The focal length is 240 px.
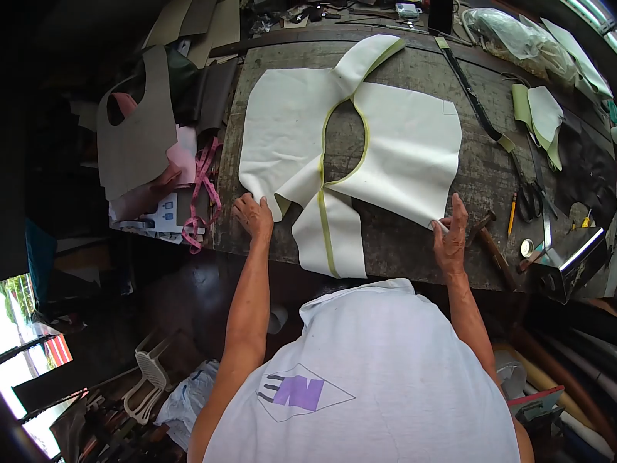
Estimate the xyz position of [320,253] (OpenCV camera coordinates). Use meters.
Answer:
(0.030, 0.053, 0.579)

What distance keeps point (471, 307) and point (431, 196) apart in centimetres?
27.6

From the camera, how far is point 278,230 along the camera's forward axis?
61.3 cm

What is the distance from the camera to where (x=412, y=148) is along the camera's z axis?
0.507 metres

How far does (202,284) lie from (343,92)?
5.297ft

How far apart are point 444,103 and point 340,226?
17.06 inches

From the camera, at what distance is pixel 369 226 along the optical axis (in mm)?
560

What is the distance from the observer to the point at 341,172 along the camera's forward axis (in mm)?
563

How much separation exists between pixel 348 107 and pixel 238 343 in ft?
1.881

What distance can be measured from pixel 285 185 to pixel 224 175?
0.224m

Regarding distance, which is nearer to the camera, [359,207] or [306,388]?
[306,388]

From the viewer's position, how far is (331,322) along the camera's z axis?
1.105 feet

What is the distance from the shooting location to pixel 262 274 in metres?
0.475

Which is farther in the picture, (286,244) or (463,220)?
(286,244)

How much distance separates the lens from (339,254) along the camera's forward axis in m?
0.569

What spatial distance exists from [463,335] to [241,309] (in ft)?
1.385

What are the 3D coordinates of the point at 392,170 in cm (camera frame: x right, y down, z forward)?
(19.3, -14.3, 51.4)

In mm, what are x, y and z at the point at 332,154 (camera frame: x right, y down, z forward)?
(58, -191, 565)

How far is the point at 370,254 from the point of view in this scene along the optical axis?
1.853ft

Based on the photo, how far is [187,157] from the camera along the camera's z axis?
649 millimetres

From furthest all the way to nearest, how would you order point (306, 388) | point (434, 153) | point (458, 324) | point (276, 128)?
point (276, 128) → point (434, 153) → point (458, 324) → point (306, 388)

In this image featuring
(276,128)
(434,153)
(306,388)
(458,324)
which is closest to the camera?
(306,388)
